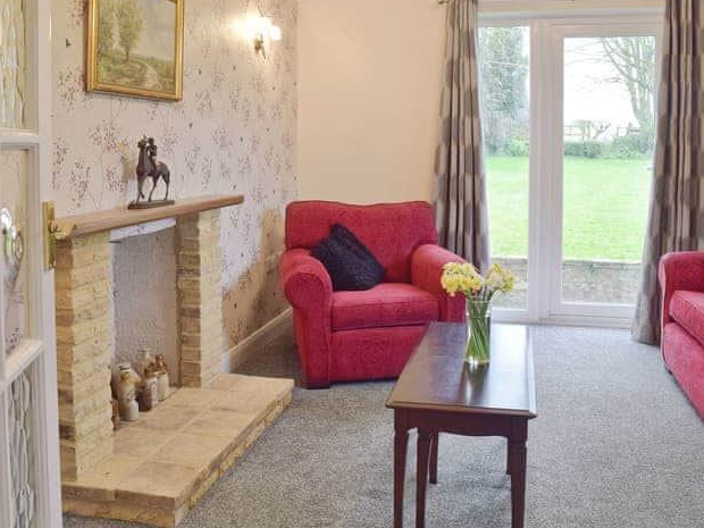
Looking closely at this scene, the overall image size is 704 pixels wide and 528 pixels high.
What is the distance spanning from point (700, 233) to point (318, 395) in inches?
105

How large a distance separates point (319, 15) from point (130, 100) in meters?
2.56

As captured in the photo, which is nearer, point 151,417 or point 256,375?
point 151,417

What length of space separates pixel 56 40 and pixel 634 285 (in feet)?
13.3

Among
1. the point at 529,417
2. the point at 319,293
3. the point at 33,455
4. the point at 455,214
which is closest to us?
the point at 33,455

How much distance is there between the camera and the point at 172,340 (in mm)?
3548

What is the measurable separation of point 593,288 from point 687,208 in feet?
2.79

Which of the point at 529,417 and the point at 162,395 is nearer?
the point at 529,417

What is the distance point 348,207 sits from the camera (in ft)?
15.5

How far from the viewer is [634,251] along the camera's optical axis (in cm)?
523

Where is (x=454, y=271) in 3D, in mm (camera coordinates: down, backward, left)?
(28, -2707, -360)

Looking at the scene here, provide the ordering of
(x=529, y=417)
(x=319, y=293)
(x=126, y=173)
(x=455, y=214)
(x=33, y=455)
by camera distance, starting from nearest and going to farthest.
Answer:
(x=33, y=455)
(x=529, y=417)
(x=126, y=173)
(x=319, y=293)
(x=455, y=214)

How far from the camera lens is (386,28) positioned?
5.28 meters

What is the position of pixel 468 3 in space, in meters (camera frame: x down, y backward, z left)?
(-1.68, -5.00, -0.75)

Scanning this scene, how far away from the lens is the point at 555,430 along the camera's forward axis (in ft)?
11.0

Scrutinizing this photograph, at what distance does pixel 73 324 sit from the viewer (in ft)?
8.25

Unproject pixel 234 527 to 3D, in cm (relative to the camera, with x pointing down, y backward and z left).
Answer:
(85, -249, 38)

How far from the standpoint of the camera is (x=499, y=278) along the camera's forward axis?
2651mm

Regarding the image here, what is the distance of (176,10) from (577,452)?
2.54 meters

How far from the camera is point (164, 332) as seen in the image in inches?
139

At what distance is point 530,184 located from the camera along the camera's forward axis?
17.4ft

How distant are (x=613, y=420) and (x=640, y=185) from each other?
2.21 m
